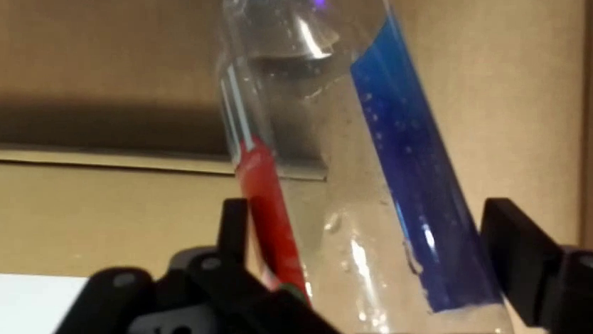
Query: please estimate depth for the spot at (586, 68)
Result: 0.229 m.
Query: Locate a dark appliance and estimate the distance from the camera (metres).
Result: I can't find the dark appliance in this picture.
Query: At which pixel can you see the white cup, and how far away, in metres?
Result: I can't tell, because I don't see any white cup.
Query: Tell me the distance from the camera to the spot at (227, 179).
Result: 0.211 m.
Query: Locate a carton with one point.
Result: (99, 217)
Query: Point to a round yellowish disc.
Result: There isn't a round yellowish disc in this view.
